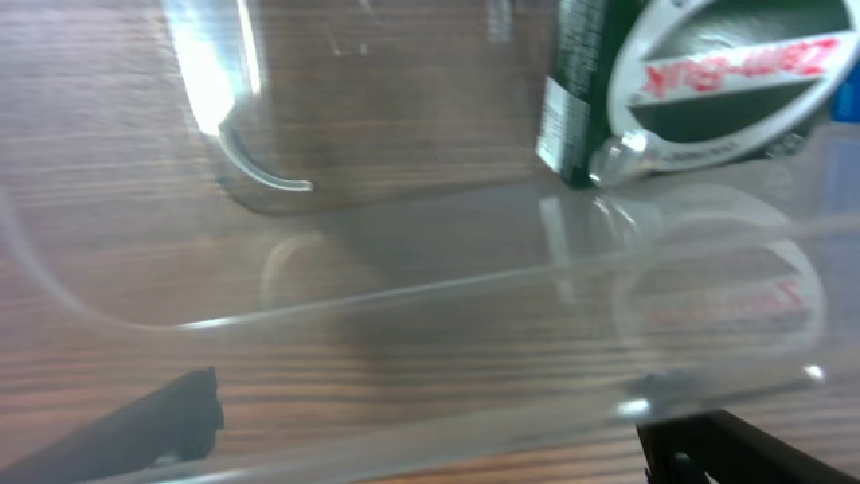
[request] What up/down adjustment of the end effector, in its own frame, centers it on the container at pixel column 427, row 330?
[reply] Down by 2.3 cm.
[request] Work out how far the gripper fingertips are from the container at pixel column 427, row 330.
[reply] 5.9 cm.
